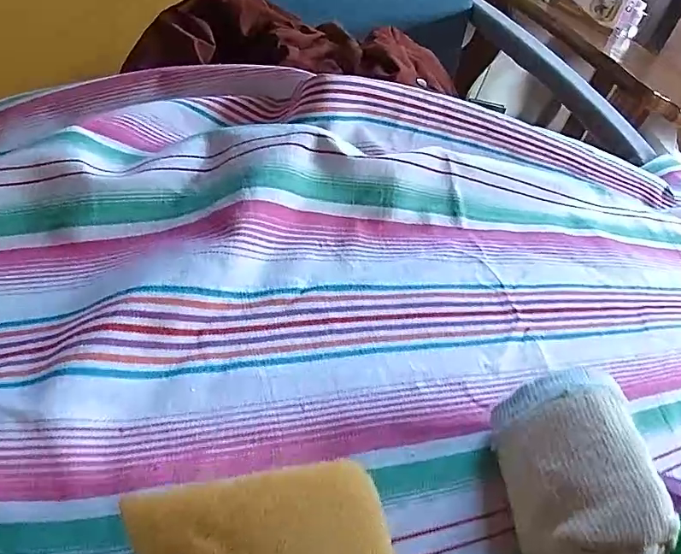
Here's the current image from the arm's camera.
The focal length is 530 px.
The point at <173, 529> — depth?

0.105 m

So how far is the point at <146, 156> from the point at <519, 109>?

1.326 m

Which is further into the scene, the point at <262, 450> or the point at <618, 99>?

The point at <618, 99>

